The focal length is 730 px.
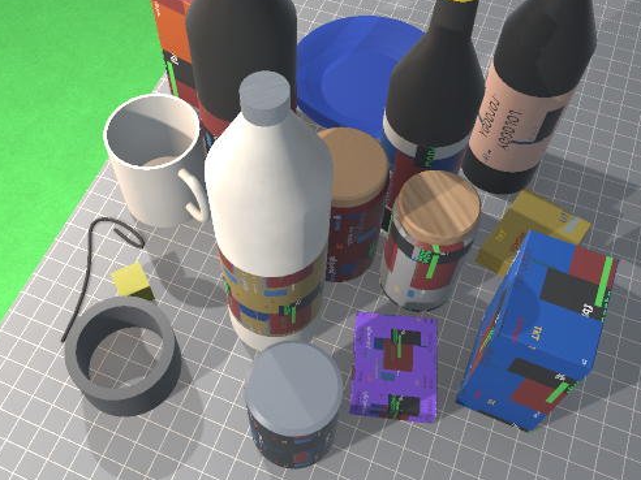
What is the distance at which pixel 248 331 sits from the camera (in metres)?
0.64

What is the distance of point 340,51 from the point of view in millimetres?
855

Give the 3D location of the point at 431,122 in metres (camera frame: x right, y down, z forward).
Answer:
(0.087, -0.092, 0.581)

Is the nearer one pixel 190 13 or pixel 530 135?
pixel 190 13

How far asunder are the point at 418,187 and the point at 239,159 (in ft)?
0.65

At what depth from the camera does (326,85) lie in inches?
32.75

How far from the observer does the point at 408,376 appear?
63.7 centimetres

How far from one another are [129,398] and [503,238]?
0.37 metres

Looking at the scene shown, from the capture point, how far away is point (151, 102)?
0.70 metres

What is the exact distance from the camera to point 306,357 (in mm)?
556

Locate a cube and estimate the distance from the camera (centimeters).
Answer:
[132, 282], 67.1 centimeters

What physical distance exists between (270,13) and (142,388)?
1.050ft

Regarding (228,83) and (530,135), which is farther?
(530,135)

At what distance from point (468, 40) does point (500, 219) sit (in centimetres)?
25.5

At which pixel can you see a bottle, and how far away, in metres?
(540,61), 0.606 metres

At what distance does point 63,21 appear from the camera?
173.9 cm

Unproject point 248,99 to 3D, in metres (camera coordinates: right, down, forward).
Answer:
(-0.042, -0.082, 0.421)

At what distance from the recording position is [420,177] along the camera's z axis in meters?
0.60

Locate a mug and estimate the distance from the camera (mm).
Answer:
(155, 143), 753 mm
